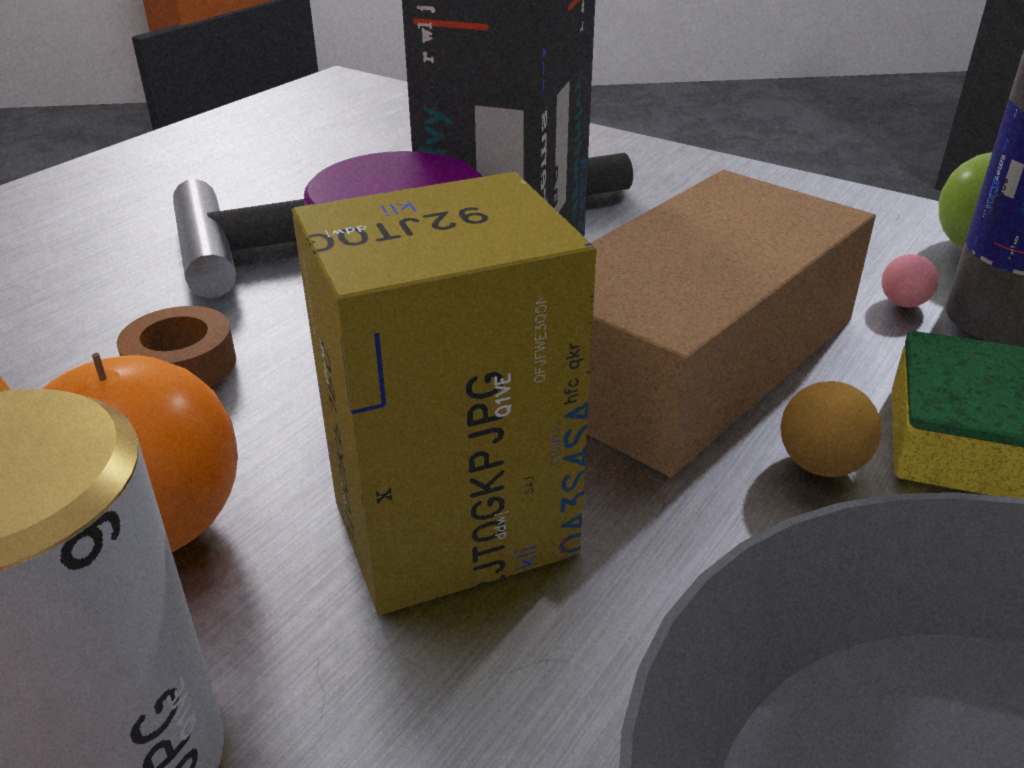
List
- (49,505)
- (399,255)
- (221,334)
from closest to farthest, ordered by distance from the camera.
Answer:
(49,505)
(399,255)
(221,334)

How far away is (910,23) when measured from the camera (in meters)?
3.097

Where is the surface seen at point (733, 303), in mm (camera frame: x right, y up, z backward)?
(93, 34, -390)

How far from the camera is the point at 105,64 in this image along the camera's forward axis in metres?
2.894

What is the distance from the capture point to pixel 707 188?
48.7 cm

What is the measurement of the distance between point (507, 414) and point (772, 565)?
0.325 ft

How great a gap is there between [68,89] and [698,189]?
2.973m

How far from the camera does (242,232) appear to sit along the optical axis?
550 millimetres

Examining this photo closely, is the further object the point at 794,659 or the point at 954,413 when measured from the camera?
the point at 954,413

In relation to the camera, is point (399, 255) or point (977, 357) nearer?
point (399, 255)

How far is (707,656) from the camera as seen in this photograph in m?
0.283

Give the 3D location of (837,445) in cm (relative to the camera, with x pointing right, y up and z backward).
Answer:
(12.9, -2.4, -37.0)

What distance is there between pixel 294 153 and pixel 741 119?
2.381 m

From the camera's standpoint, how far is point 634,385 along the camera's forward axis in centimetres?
38.3

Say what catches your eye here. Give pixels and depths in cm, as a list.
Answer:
- box (714, 310): 38.6 cm

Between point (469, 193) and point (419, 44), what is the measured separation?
0.144 meters

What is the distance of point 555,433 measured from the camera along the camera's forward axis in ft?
1.040

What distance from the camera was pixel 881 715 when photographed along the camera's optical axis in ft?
0.966
